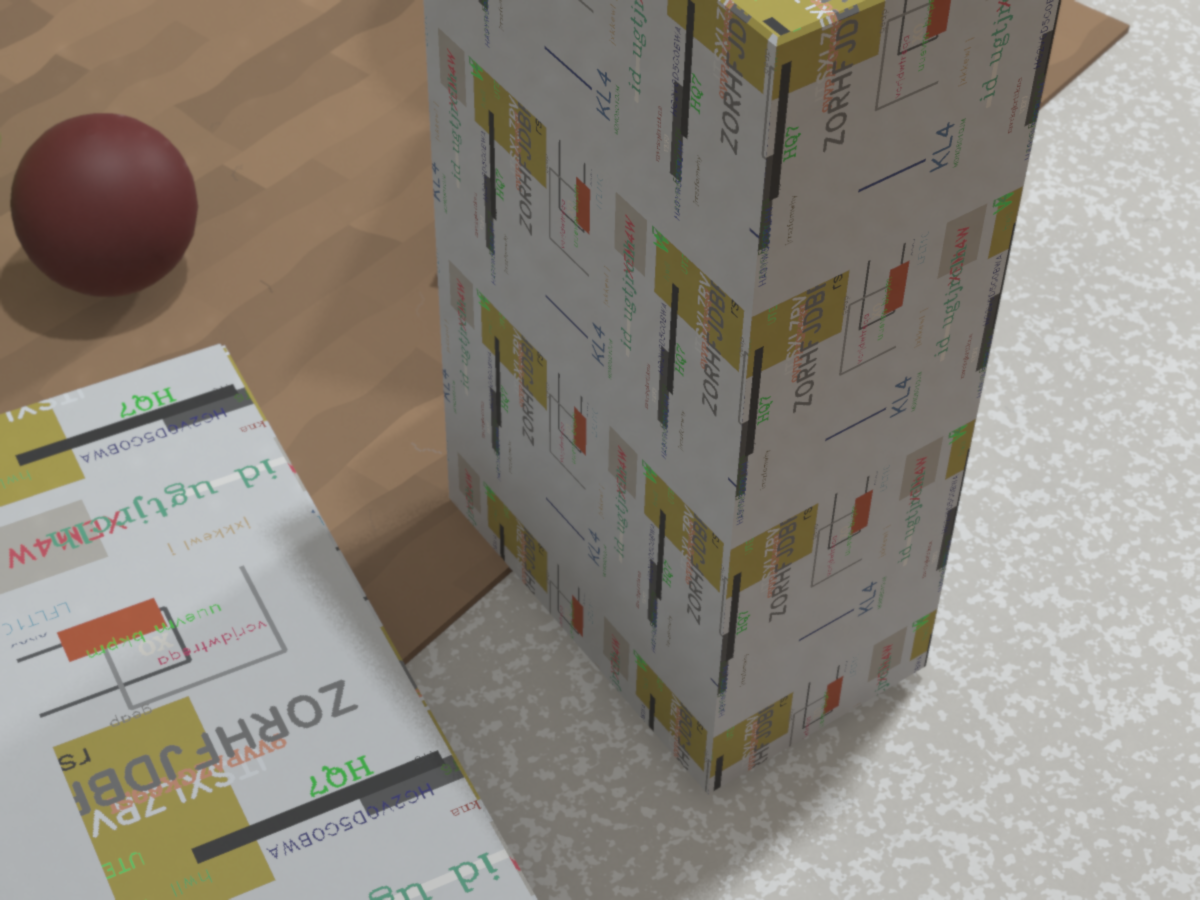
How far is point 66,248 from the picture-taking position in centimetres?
50.4

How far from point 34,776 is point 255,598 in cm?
5.8

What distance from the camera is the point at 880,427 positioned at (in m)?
0.382

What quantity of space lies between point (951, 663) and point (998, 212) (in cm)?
13.1

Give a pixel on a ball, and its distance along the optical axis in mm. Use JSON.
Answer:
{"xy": [104, 204], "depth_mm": 500}

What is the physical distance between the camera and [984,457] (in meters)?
0.502

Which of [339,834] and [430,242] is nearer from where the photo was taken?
[339,834]

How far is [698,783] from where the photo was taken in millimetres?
434

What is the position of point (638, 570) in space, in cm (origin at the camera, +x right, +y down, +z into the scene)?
(0.7, 2.3, 41.5)

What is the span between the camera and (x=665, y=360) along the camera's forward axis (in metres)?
0.369

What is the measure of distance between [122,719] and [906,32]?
20.8cm

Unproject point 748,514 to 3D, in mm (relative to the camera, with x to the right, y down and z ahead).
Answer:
(26, 11, 374)

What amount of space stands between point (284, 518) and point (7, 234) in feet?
0.458

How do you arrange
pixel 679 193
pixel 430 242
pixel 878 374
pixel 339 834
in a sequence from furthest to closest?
pixel 430 242
pixel 339 834
pixel 878 374
pixel 679 193

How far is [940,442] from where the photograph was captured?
39.9 cm

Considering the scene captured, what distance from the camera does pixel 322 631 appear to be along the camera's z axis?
0.438 meters

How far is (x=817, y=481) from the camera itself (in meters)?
0.381

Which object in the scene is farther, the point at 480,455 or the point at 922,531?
the point at 480,455
